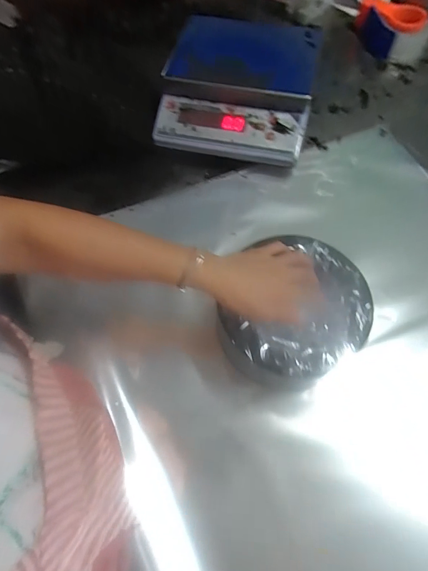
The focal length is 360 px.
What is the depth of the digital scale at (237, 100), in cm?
71.1
